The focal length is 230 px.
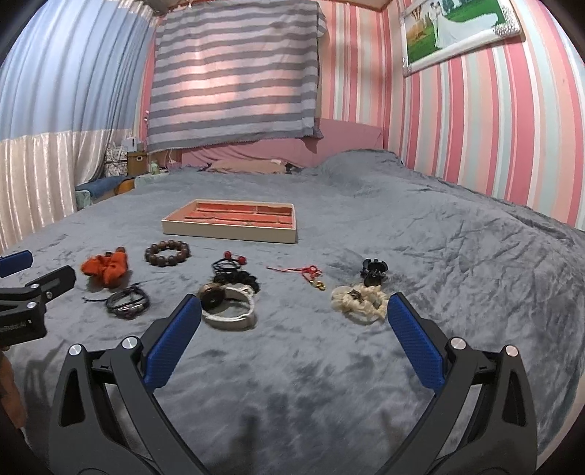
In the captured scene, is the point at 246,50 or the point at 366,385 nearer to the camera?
the point at 366,385

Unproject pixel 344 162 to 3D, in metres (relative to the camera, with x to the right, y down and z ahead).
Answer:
(0.410, -0.557, 1.696)

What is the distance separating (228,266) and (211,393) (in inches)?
9.53

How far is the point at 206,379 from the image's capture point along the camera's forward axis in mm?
174

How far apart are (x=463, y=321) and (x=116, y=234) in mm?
764

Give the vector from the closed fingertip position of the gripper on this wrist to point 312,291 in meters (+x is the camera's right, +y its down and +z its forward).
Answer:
(0.030, 0.054, 0.210)

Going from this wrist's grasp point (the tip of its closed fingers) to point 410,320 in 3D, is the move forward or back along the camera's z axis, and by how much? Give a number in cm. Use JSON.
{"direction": "back", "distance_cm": 4.7}

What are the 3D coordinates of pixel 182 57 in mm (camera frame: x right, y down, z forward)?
(-1124, -1799, 1590)

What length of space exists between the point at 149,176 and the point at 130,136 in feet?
2.42

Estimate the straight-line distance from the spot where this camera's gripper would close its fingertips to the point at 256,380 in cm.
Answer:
12.5

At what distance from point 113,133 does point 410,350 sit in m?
2.75

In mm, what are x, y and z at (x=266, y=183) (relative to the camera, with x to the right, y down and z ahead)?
(-150, -280, 1282)

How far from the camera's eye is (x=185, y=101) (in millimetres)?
1778

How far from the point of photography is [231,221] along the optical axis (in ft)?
2.04

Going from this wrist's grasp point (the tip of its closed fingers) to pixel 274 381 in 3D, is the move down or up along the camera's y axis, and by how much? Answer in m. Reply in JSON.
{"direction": "down", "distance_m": 0.108}

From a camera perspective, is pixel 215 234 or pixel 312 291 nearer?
pixel 312 291

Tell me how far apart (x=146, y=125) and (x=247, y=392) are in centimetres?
274.9

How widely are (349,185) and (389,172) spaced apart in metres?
0.47

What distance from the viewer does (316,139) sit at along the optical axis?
2.01 meters

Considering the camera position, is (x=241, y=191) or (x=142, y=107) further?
(x=142, y=107)

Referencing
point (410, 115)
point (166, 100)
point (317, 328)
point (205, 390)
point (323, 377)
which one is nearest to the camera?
point (205, 390)

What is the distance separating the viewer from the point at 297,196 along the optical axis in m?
1.01

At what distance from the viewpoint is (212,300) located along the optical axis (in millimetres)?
278

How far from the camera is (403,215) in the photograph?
0.60 metres

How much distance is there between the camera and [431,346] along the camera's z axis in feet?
0.21

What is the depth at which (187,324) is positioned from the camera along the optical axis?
8.9cm

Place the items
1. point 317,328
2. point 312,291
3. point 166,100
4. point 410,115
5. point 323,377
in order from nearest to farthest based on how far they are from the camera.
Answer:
point 323,377 → point 317,328 → point 312,291 → point 410,115 → point 166,100
